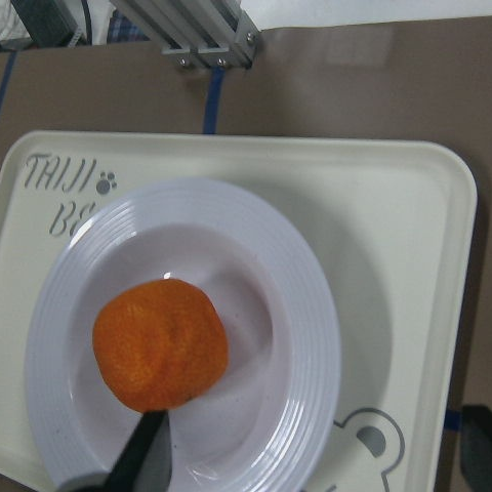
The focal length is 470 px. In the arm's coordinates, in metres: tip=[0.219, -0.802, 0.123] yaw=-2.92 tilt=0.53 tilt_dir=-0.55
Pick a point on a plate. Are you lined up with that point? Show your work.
Plate: at (252, 435)
Spot straight below the gripper: (379, 401)
Gap right in the picture ≈ -0.075 m
Gap up in the picture ≈ -0.018 m
Picture right, in the arm's axes = (cos(yaw), sin(yaw)) = (cos(-2.92), sin(-2.92)) = (-0.976, -0.220)
Picture up, in the arm's axes = (-sin(yaw), cos(yaw)) = (0.220, -0.976)
Move = gap right · picture right + gap up · picture up = -0.075 · (-0.976, -0.220) + (-0.018) · (0.220, -0.976) = (0.069, 0.034) m
Goal = tip + move = (0.219, -0.802) + (0.069, 0.034) = (0.288, -0.768) m
Length of the move = √(0.069² + 0.034²) = 0.077 m
Lined up (within 0.02 m)? 0.077 ≥ 0.02, so no
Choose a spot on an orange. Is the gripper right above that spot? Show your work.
Orange: at (159, 338)
Spot straight below the gripper: (379, 401)
Gap right in the picture ≈ -0.098 m
Gap up in the picture ≈ 0.034 m
Picture right, in the arm's axes = (cos(yaw), sin(yaw)) = (cos(-2.92), sin(-2.92)) = (-0.976, -0.220)
Picture up, in the arm's axes = (-sin(yaw), cos(yaw)) = (0.220, -0.976)
Move = gap right · picture right + gap up · picture up = -0.098 · (-0.976, -0.220) + 0.034 · (0.220, -0.976) = (0.103, -0.012) m
Goal = tip + move = (0.219, -0.802) + (0.103, -0.012) = (0.322, -0.814) m
Length of the move = √(0.103² + (-0.012)²) = 0.104 m
Lined up (within 0.02 m)? 0.104 ≥ 0.02, so no
